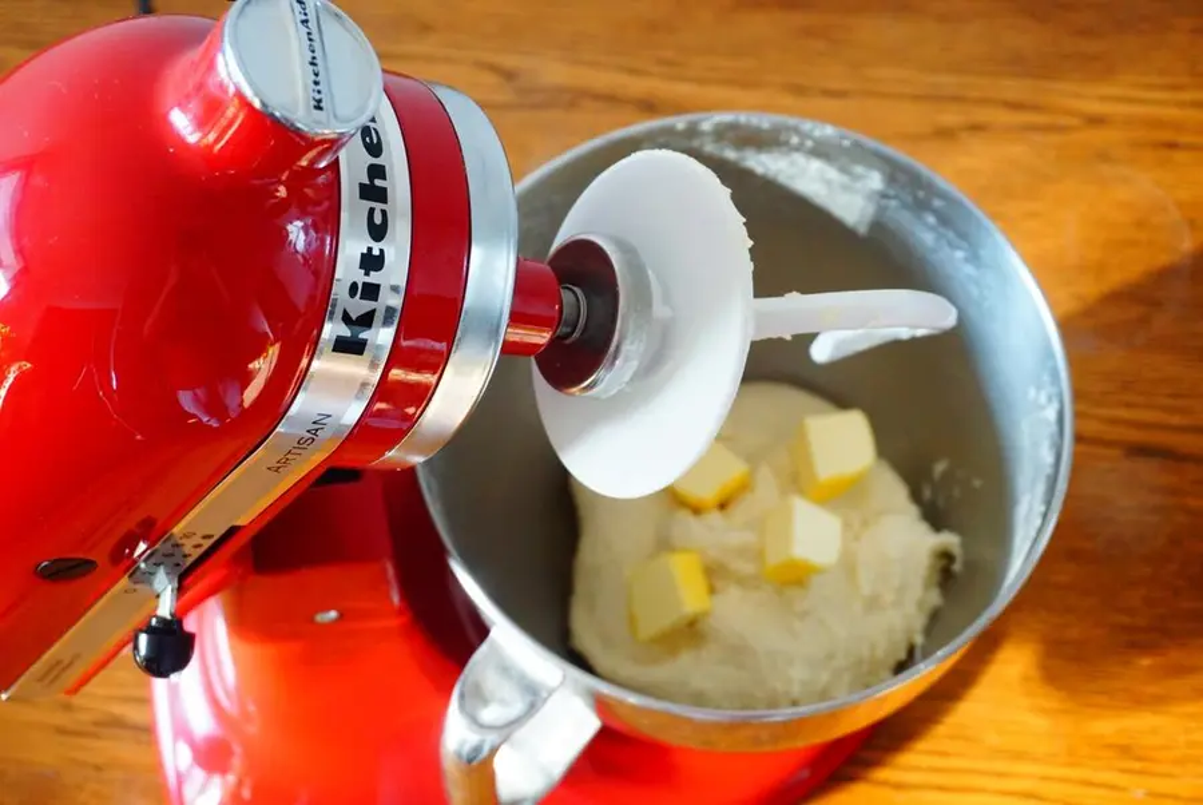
Prompt: The bowl rim: how wide (inches)?
Response: About 8.1 inches, judging by the image.

Prompt: Does the butter cube at pixel column 833, row 453 have a width larger than 0.7 inches?
Response: Yes.

Prompt: Ignore everything else; how wide is the dough in bowl (inches)?
Response: Maybe 5.8 inches.

Prompt: From this vantage point, how far off is the bowl rim (inches)?
Response: That's 21.2 inches.

